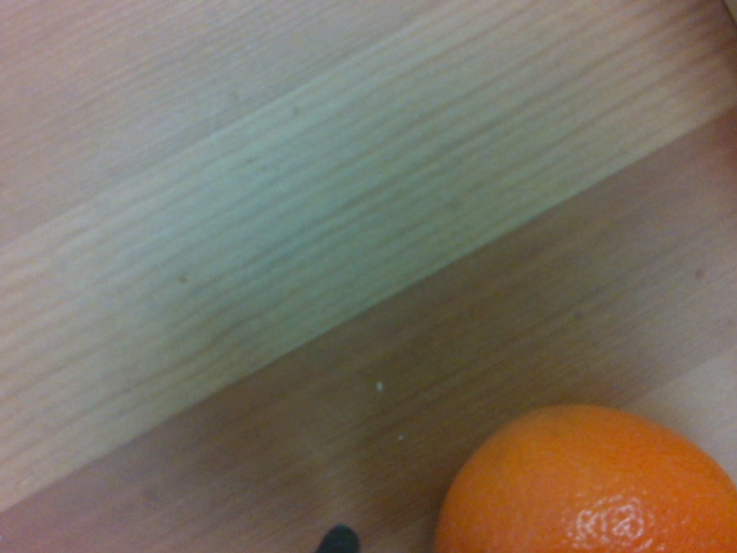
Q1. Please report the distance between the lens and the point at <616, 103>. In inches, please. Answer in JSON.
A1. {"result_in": 5.3}

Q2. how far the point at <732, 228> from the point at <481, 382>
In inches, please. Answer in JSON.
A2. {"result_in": 2.1}

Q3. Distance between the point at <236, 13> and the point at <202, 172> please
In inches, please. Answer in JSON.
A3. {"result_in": 1.1}

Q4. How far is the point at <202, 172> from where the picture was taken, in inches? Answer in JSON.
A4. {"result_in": 5.2}

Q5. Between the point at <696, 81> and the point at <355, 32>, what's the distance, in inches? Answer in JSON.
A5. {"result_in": 2.4}

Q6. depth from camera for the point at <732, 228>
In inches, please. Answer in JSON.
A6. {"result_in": 5.5}

